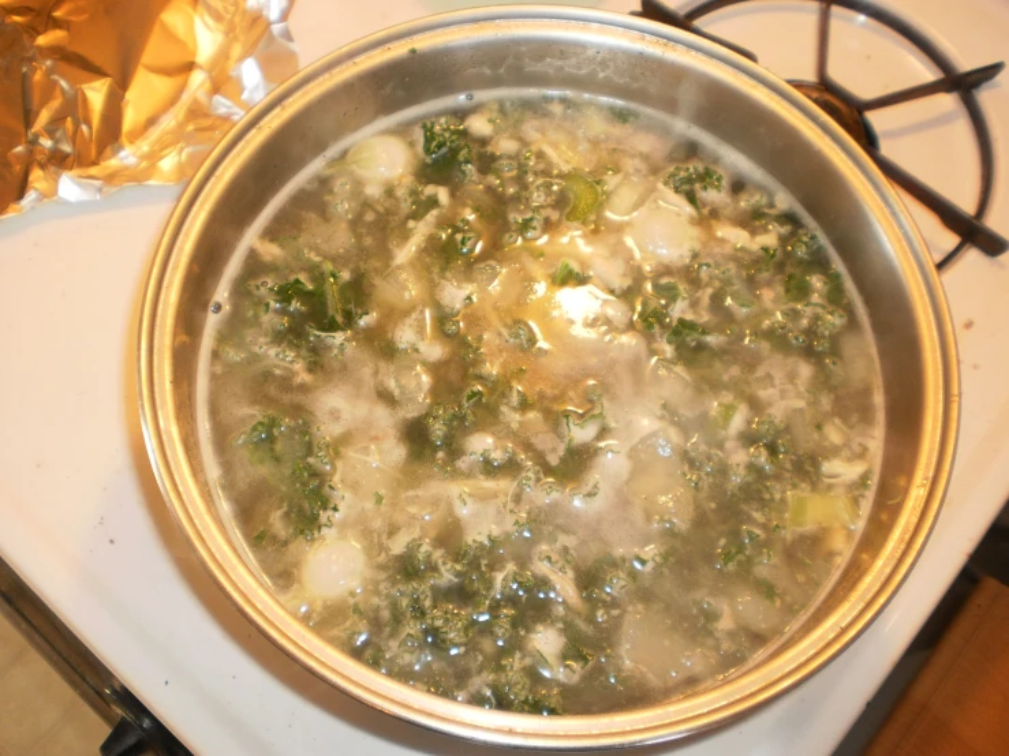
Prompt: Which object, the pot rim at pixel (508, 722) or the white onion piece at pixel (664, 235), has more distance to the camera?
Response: It would be the white onion piece.

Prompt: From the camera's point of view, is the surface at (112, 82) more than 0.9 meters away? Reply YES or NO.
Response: NO

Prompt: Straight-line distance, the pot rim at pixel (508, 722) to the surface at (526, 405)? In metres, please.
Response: They're about 0.120 meters apart.

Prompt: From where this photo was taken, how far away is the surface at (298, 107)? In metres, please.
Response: I'd estimate 0.394 meters.

